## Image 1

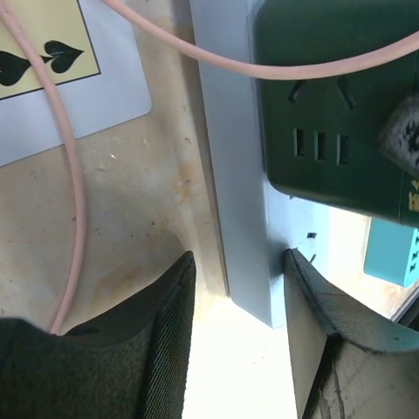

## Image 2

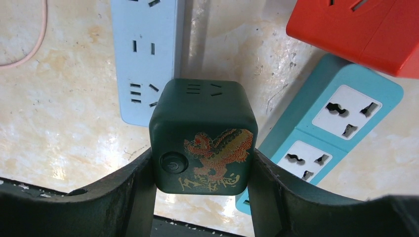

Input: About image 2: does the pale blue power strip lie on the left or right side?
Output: Right
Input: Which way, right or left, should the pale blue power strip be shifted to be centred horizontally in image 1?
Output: Left
